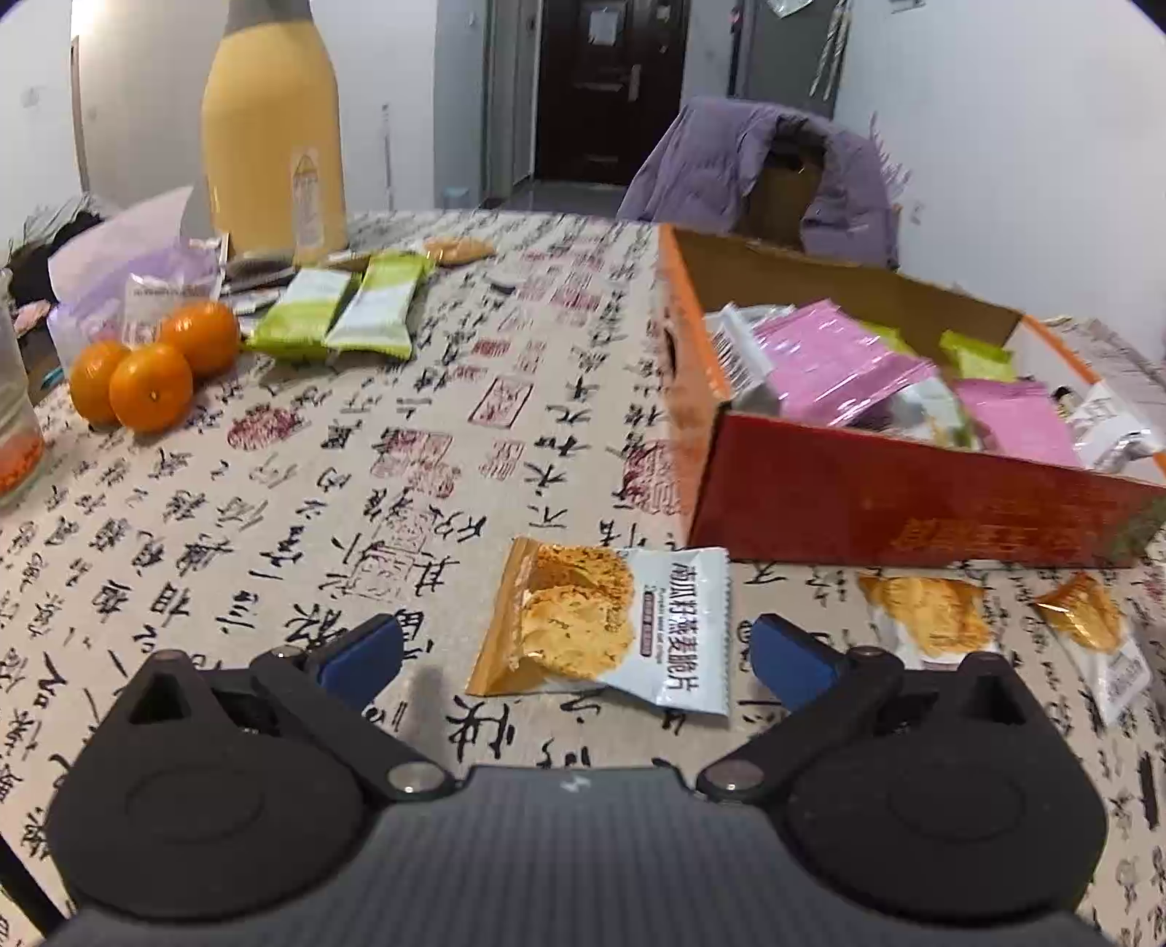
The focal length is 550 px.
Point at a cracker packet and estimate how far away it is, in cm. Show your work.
Position in the image: (638, 623)
Edges: (493, 614), (728, 632)
Apparent size = √((728 − 493)² + (632 − 614)²) = 236 px
Physical size ≈ 7.8 cm
Depth = focal length × physical size / apparent size = 550 × 7.8 / 236 = 18.2 cm
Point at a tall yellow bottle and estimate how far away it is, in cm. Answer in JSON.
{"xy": [269, 100], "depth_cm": 32.1}
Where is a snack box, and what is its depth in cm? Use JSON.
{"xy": [767, 488], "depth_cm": 18.0}
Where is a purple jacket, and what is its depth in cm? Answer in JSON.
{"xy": [698, 179], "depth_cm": 97.9}
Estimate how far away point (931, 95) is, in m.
1.227
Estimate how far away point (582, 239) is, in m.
0.515
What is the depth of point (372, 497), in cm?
22.3
